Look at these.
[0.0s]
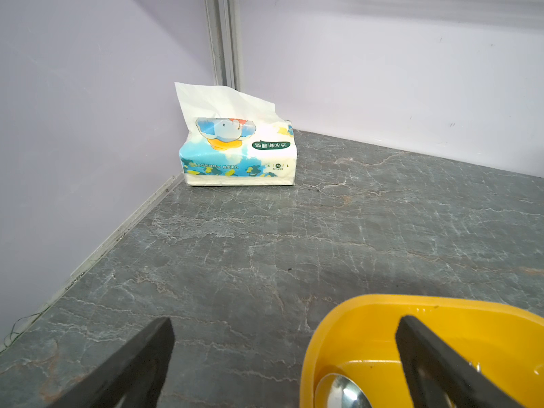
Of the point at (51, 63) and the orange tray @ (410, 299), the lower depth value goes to the orange tray @ (410, 299).
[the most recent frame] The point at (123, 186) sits 299 mm from the camera.
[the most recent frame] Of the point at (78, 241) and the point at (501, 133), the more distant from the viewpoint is the point at (501, 133).
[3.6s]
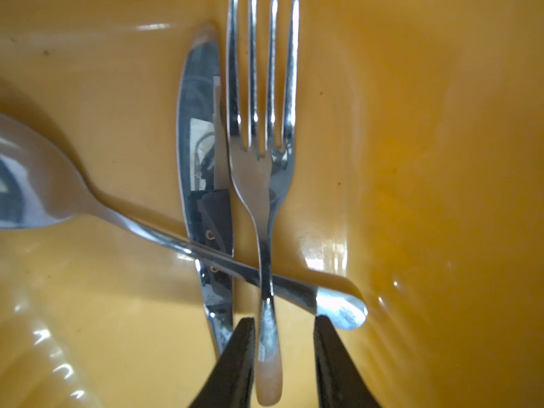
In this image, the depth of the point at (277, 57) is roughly 71 mm.
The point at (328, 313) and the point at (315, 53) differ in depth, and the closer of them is the point at (315, 53).
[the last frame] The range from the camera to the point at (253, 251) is 91 mm.
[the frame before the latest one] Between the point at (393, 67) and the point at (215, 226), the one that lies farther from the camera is the point at (393, 67).
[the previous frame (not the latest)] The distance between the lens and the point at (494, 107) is 331 mm.
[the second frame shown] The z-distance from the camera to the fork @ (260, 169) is 81 mm.
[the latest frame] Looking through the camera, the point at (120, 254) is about 92 mm away.
